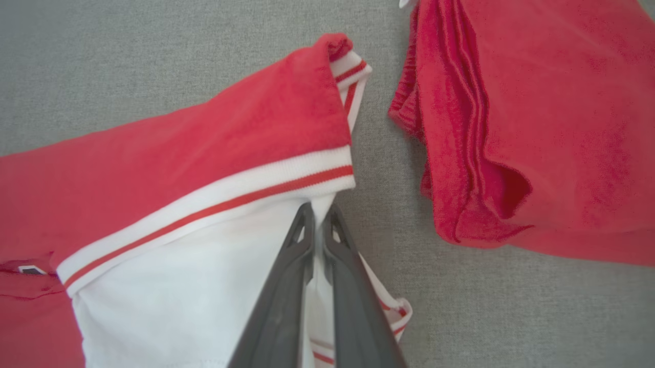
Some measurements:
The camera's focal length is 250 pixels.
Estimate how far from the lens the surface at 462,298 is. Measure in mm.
129 millimetres
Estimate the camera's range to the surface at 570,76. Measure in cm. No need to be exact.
12 centimetres
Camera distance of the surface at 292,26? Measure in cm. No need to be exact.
17 centimetres
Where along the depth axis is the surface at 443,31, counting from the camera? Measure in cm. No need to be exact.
11 centimetres
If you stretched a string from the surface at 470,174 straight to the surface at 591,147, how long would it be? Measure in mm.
68 millimetres
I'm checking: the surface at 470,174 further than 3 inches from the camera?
yes
